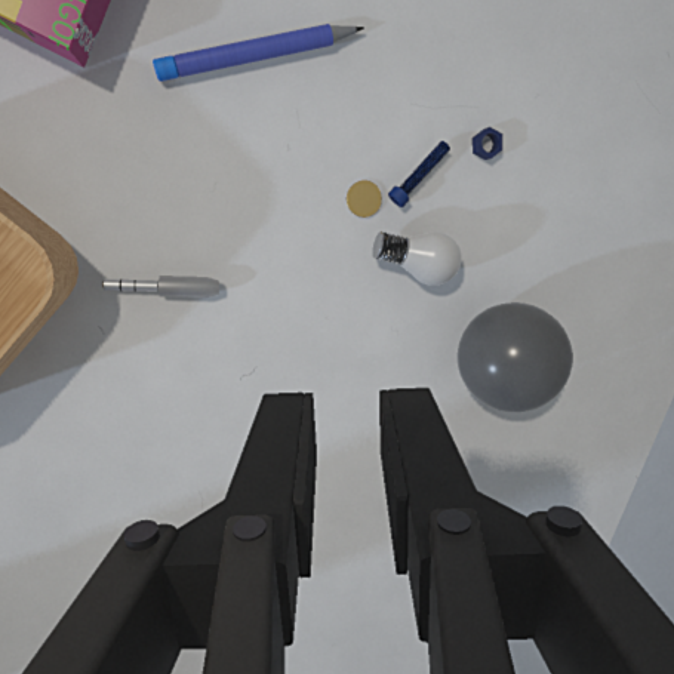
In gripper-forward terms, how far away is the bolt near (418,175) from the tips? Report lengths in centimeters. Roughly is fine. 23 centimeters
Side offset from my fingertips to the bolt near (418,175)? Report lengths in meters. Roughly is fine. 0.05 meters to the right
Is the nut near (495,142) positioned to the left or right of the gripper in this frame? Right
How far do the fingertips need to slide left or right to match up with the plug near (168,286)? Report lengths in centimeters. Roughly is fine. 10 centimeters to the left
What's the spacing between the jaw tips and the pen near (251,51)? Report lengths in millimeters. 247 millimeters
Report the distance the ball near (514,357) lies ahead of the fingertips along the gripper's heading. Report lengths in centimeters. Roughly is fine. 17 centimeters
